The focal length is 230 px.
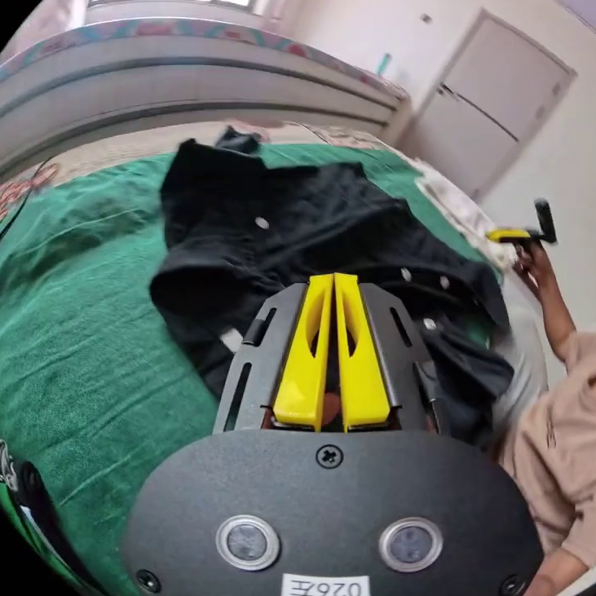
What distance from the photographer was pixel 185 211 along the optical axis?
0.385m

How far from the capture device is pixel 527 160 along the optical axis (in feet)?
4.556

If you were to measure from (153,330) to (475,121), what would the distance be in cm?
320.5

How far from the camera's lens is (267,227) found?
460 millimetres

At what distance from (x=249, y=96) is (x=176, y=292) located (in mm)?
1515

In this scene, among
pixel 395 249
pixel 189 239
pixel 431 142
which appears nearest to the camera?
pixel 189 239

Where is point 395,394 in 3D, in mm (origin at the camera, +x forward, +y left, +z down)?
(66, -30, 31)

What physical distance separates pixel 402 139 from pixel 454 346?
299.4 cm

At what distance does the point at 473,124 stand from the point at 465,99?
1.038 feet

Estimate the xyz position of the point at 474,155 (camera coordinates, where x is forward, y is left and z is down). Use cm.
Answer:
(180.7, -196.9, -164.2)

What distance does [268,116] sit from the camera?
1.357 m

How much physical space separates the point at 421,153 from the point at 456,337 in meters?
2.862

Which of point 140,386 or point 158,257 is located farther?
point 158,257

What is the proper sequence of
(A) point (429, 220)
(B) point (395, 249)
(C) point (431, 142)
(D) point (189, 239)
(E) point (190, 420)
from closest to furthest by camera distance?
(E) point (190, 420), (D) point (189, 239), (B) point (395, 249), (A) point (429, 220), (C) point (431, 142)

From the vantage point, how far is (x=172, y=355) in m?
0.293

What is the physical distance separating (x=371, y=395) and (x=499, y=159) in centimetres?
311.3

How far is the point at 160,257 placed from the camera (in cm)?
36.4

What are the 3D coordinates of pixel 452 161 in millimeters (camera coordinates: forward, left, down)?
(2031, -1786, -1625)

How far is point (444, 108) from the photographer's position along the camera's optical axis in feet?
5.669

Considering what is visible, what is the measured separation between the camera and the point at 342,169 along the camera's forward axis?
697 millimetres

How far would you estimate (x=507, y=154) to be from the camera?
5.003 ft

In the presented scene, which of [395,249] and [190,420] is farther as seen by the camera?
[395,249]
